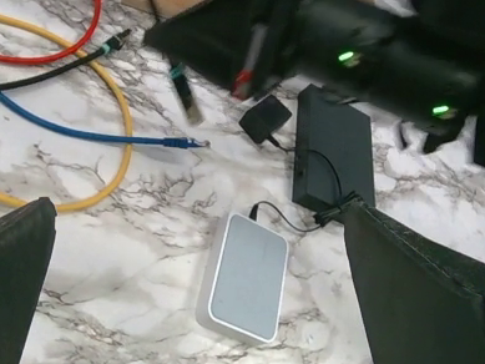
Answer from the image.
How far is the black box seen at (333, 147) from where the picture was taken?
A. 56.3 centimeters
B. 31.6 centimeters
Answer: A.
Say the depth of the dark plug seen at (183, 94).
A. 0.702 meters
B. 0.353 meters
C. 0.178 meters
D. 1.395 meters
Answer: B.
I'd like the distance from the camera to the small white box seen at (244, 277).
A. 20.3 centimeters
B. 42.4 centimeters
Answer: B.
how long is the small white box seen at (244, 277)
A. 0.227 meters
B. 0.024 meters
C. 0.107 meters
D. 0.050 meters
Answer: C.
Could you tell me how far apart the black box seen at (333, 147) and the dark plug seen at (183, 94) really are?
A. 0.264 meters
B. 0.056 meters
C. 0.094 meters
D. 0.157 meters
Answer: A.
